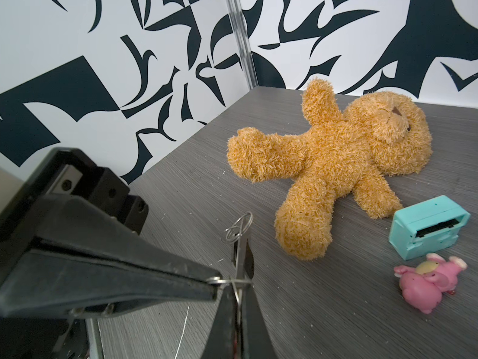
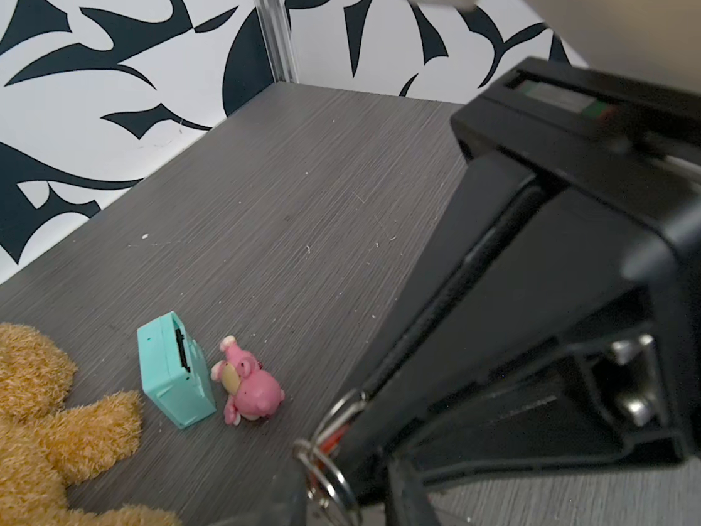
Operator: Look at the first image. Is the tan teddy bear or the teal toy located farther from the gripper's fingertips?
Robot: the tan teddy bear
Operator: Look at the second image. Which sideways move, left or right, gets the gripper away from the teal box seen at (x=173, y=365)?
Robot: right
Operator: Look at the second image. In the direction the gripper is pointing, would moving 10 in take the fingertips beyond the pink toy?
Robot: yes
